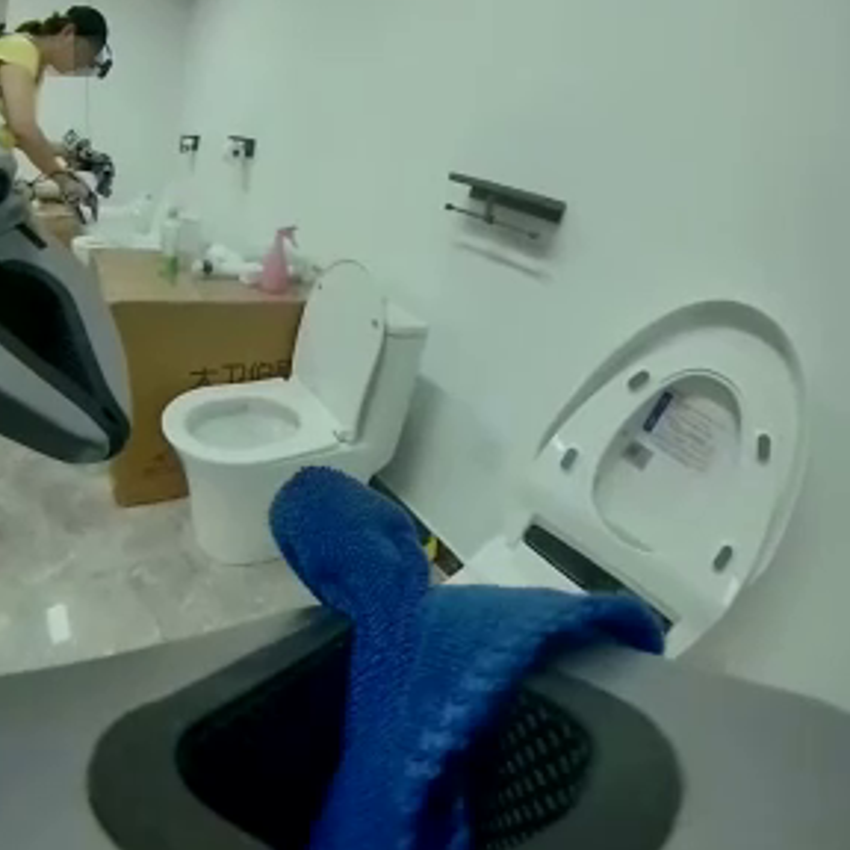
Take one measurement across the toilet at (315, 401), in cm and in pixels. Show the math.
Actual span ≈ 74.6 cm
Edge pixels: (193, 505), (414, 318)
Span in the image = √((414 − 193)² + (505 − 318)²) = 289 px
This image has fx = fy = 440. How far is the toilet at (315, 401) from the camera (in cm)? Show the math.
Distance from the camera = focal length × actual span ÷ span in the image = 440 × 74.6 ÷ 289 = 113.6 cm
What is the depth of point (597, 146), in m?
0.876
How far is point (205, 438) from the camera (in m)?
1.112
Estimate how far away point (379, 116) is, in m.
1.407
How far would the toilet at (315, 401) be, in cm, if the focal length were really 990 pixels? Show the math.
Distance from the camera = focal length × actual span ÷ span in the image = 990 × 74.6 ÷ 289 = 255.6 cm
